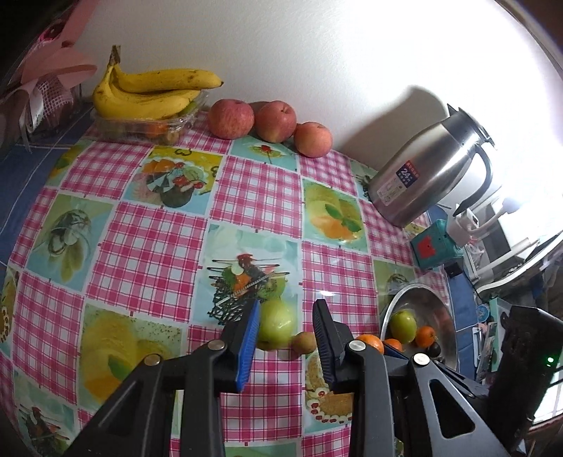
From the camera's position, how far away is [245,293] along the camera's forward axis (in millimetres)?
230

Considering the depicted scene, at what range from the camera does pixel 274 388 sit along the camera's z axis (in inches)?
7.58

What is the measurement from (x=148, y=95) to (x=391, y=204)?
0.48 meters

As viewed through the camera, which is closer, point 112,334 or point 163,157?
point 112,334

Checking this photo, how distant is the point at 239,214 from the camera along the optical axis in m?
0.27

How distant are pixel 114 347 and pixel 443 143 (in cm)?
53.0

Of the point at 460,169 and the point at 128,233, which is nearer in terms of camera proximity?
the point at 128,233

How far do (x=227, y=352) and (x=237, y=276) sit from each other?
0.16 m

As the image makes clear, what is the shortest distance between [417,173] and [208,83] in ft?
1.24

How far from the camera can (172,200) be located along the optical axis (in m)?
0.24

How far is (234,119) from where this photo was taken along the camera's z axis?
0.29m

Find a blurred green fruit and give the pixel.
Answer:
[276, 323]

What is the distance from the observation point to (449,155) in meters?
0.27

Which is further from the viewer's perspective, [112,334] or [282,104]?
[282,104]

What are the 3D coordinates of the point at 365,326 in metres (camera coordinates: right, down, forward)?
(0.110, 0.108, 0.269)

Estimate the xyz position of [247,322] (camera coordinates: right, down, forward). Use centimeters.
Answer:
(-1.9, 3.6, 10.1)

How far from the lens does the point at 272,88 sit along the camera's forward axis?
0.32 metres

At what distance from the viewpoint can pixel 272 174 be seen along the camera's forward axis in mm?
323

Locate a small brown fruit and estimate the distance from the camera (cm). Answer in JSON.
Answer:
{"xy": [303, 343], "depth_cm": 20.7}
